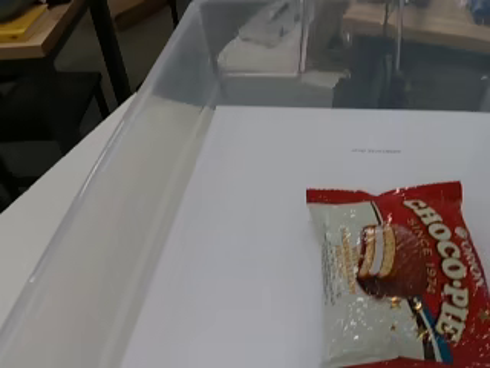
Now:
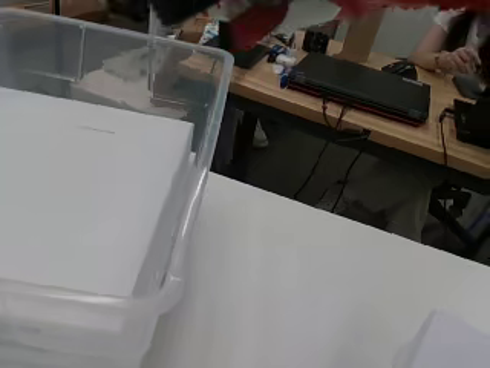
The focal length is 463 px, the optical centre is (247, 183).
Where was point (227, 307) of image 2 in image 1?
out of view
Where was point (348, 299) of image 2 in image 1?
out of view
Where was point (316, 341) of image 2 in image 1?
out of view
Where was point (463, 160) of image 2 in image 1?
out of view
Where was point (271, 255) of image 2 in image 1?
out of view
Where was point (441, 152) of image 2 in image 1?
out of view
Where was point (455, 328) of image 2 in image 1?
out of view
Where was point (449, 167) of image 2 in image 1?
out of view
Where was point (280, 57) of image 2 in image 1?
out of view
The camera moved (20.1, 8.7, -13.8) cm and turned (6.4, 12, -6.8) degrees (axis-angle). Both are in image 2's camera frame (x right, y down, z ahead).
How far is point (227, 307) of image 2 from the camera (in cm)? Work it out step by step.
Match in image 1: out of view, so can't triangulate
Depth ≈ 50.8 cm
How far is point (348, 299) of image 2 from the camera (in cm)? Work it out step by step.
Match in image 1: out of view, so can't triangulate
Depth ≈ 54.5 cm
